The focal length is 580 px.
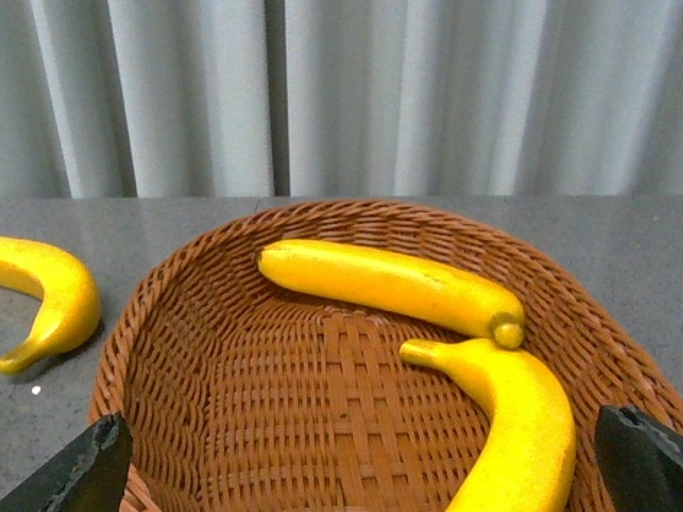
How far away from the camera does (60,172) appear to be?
0.663 metres

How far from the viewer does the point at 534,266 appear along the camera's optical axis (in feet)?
1.193

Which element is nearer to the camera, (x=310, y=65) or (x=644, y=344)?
(x=644, y=344)

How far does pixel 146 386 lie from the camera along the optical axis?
27.2 centimetres

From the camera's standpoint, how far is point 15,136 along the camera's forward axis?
0.625 meters

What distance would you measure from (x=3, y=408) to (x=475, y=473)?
0.269 m

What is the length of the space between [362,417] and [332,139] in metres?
0.400

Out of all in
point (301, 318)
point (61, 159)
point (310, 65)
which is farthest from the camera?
point (61, 159)

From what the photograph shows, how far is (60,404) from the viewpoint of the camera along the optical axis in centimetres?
32.7

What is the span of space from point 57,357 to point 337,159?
394 millimetres

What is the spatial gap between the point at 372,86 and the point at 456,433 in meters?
0.430

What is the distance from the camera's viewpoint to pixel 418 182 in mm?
670

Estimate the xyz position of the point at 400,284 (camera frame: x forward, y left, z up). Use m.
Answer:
(0.380, -0.038, -0.019)

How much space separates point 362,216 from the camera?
0.433 m

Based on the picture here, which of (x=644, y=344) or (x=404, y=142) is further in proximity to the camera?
(x=404, y=142)

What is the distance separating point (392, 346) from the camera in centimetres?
37.1

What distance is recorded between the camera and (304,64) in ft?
1.956

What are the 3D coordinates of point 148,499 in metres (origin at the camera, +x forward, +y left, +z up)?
(0.186, 0.066, -0.083)

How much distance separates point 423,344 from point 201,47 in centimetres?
41.9

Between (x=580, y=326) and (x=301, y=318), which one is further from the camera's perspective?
(x=301, y=318)

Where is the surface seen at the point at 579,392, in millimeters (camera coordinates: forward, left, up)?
(296, -120, -70)

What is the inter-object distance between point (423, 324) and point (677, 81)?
46.0 centimetres

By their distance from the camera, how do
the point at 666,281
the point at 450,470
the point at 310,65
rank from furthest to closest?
the point at 310,65
the point at 666,281
the point at 450,470
